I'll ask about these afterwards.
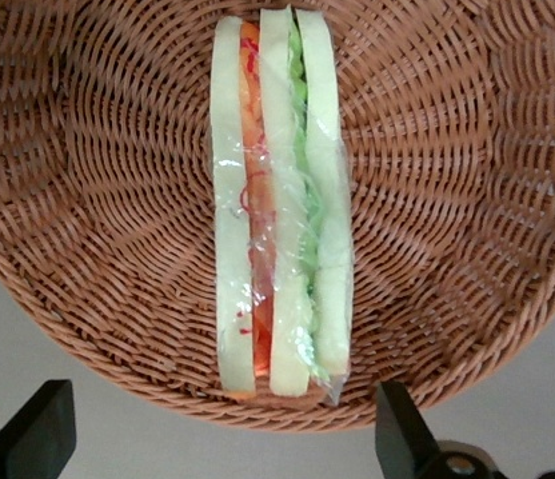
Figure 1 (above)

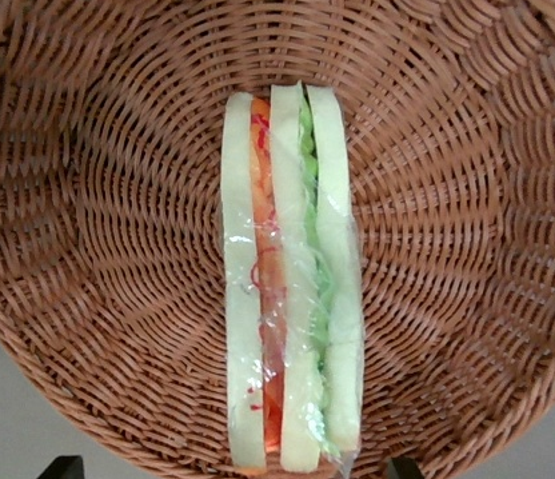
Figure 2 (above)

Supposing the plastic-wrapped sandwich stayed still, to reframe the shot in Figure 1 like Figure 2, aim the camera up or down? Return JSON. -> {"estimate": "up"}
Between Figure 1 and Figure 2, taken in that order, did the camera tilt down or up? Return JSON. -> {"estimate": "up"}
